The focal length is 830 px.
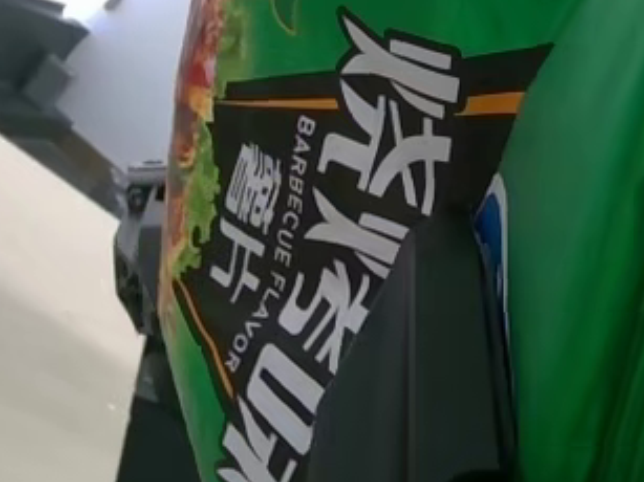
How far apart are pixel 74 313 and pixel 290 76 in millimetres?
476

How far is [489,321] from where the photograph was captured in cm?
7.3

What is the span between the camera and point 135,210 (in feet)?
1.32

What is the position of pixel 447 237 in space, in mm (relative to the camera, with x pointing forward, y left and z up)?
(85, -13, 0)

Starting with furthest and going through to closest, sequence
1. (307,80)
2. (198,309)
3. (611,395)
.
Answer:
(198,309) > (307,80) > (611,395)

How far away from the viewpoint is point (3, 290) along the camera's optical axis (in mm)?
542

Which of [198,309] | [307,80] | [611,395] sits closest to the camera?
[611,395]

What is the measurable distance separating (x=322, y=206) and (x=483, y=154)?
0.120ft

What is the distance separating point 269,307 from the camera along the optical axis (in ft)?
0.45

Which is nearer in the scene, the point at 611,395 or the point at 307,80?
the point at 611,395

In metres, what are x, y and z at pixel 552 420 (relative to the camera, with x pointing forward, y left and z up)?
(0.063, -0.018, -0.014)

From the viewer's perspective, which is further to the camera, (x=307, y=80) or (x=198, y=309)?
(x=198, y=309)

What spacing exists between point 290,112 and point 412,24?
34 millimetres

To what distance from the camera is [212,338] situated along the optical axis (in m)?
0.15

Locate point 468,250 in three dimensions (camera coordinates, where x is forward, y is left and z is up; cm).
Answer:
(8.2, -1.5, -0.1)

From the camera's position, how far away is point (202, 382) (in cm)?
15.3

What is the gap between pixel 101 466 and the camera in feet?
1.52

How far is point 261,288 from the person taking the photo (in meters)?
0.14

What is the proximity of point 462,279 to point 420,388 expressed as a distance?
0.55 inches

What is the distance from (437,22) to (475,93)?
0.01 m

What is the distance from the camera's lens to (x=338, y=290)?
0.395 feet
